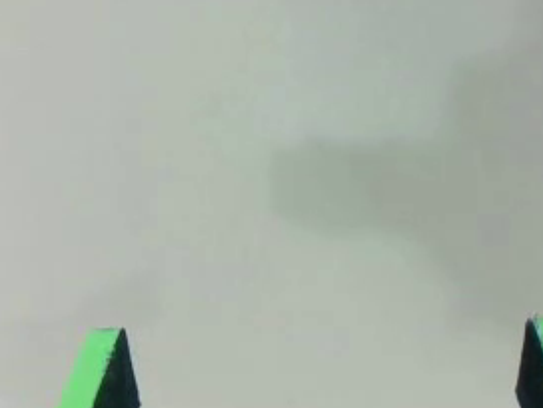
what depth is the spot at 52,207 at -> Around 0.328 meters
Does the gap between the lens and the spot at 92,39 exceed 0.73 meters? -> No
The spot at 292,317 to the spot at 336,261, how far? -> Around 0.033 meters
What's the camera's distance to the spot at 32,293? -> Around 0.342 meters
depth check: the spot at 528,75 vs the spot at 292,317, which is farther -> The spot at 292,317
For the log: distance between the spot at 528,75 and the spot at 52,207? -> Around 0.218 meters
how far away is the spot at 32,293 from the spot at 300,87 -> Around 0.167 meters
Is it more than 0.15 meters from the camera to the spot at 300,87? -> Yes
